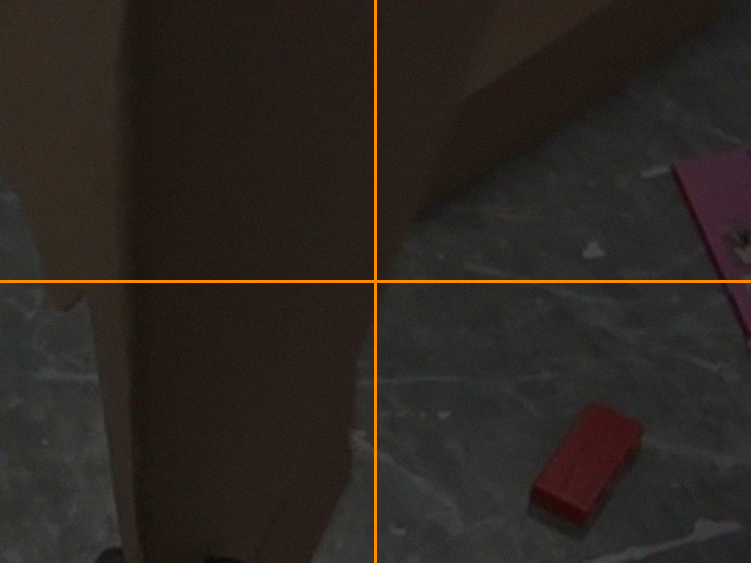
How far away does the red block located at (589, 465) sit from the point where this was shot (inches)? 20.3
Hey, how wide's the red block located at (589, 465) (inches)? 1.2
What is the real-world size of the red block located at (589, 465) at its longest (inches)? 2.5
